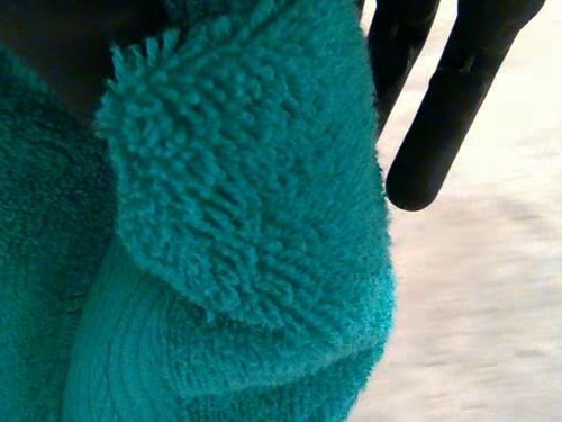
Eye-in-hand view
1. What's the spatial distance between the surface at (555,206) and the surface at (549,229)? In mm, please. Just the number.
29
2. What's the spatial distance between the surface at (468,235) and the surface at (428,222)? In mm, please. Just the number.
45
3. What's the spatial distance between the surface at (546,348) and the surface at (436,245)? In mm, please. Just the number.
144
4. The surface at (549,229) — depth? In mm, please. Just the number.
489
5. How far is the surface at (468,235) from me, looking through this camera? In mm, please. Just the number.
500
